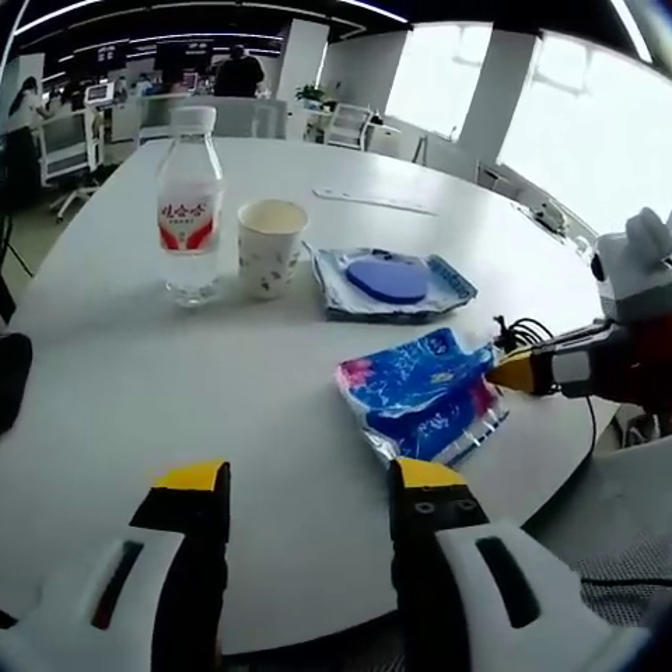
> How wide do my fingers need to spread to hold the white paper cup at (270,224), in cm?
The width of the white paper cup at (270,224) is 5.3 cm.
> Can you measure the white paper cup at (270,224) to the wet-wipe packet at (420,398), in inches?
The actual distance between the white paper cup at (270,224) and the wet-wipe packet at (420,398) is close to 8.4 in.
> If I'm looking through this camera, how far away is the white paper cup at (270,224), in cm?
Relative to the camera, the white paper cup at (270,224) sits at a depth of 28.2 cm.
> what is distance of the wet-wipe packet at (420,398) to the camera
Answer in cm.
The wet-wipe packet at (420,398) lies at roughly 20.1 cm from the camera.
